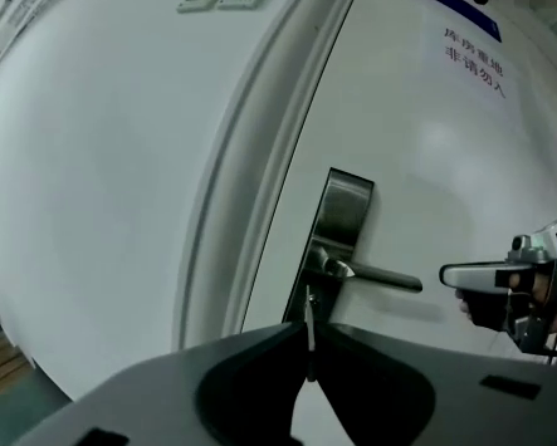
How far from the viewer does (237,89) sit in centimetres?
24.9

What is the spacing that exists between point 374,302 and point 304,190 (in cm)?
21.0

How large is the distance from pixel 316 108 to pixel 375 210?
0.599 ft

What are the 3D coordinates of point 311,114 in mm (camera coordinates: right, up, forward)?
(47, 167, 268)

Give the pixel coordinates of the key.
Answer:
(308, 309)

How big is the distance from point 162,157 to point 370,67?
382 millimetres

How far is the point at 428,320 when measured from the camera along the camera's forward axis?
252 mm

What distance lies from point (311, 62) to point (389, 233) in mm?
307

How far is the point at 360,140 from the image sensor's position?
261 millimetres

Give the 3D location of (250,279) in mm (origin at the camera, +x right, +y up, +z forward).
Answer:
(-44, -87, 286)

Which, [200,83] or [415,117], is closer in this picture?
[415,117]

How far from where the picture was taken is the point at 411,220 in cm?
25.4

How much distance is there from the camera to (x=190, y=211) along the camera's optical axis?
10.88 inches

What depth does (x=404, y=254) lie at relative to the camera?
25.7cm

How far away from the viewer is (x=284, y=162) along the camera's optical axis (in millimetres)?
273

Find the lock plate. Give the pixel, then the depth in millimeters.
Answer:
(342, 226), 258 millimeters

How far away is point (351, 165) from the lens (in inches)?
10.39
